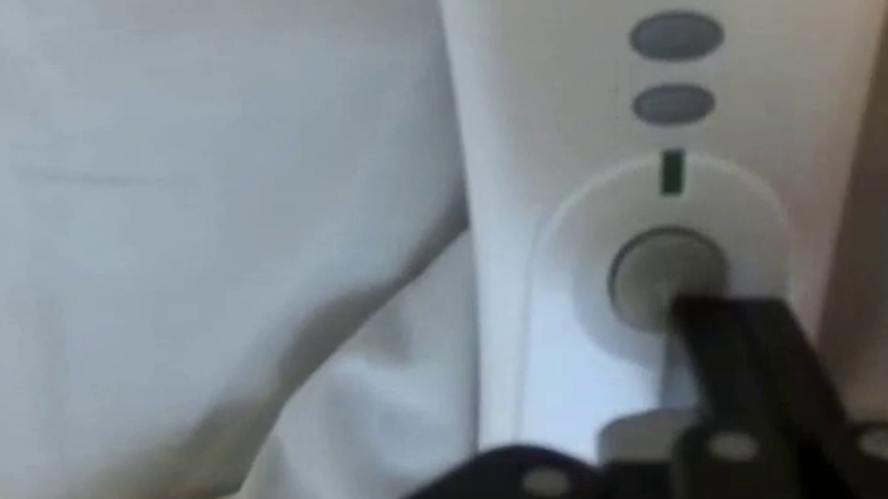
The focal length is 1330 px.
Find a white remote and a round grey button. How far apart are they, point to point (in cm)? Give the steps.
White remote: pixel (531, 11), depth: about 14.9 cm
Round grey button: pixel (658, 273), depth: about 16.3 cm
Offset across the image: about 3.3 cm
Depth offset = 16.3 - 14.9 = 1.4 cm
Total distance = sqrt(offset across the image^2 + depth offset^2) = sqrt(3.3^2 + 1.4^2) = 3.6 cm
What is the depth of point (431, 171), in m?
0.18
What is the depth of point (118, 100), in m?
0.18
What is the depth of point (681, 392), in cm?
15.2
